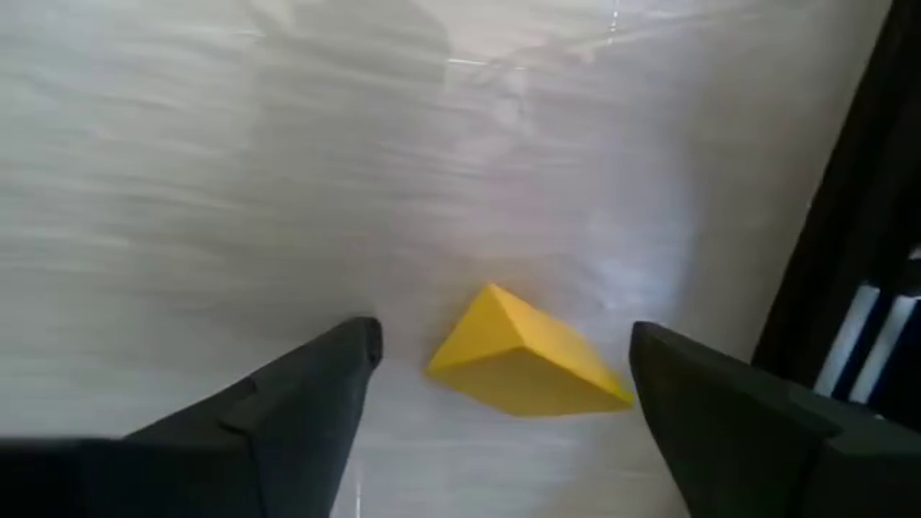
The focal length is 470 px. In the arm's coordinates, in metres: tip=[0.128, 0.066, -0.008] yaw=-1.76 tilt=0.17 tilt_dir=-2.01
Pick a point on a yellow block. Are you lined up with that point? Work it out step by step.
Yellow block: at (524, 361)
Spot straight below the gripper: (504, 336)
Offset right in the picture ≈ 0.001 m
Offset up in the picture ≈ 0.002 m
Picture right, in the arm's axes = (cos(yaw), sin(yaw)) = (cos(-1.76), sin(-1.76)) = (-0.188, -0.982)
Picture up, in the arm's axes = (-sin(yaw), cos(yaw)) = (0.982, -0.188)
Move = offset right · picture right + offset up · picture up = 0.001 · (-0.188, -0.982) + 0.002 · (0.982, -0.188) = (0.002, -0.001) m
New position = tip + move = (0.128, 0.066) + (0.002, -0.001) = (0.130, 0.065) m
Distance to move = √(0.002² + (-0.001)²) = 0.002 m
Lined up (within 0.02 m)? 0.002 < 0.02, so yes
